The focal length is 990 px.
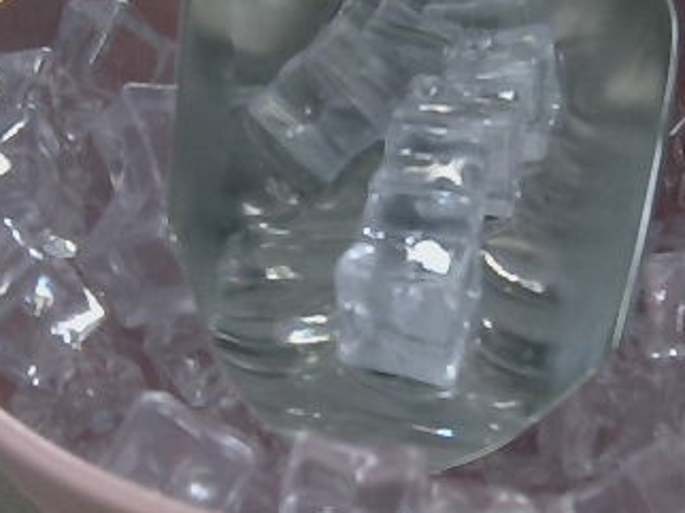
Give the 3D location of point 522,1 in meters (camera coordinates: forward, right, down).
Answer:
(0.222, 0.040, -0.057)

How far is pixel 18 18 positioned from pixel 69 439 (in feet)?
0.29

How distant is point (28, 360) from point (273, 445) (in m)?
0.04

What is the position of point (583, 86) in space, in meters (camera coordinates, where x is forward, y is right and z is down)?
(0.215, 0.053, -0.037)

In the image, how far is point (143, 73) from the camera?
8.69 inches

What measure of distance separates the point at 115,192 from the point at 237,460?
0.07 m

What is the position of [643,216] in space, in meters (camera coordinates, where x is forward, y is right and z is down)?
(0.198, 0.061, -0.008)

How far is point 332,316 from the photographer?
0.626 feet

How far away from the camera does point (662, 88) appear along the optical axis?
8.12 inches

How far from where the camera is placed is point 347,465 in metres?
0.15

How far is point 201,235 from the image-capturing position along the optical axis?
0.20 meters

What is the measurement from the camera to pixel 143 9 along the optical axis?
0.22 meters

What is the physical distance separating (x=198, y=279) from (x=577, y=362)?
0.07 m

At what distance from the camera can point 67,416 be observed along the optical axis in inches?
6.74

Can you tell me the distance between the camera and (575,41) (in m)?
0.22

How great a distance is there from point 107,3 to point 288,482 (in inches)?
4.49

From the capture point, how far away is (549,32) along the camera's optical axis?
0.22 metres
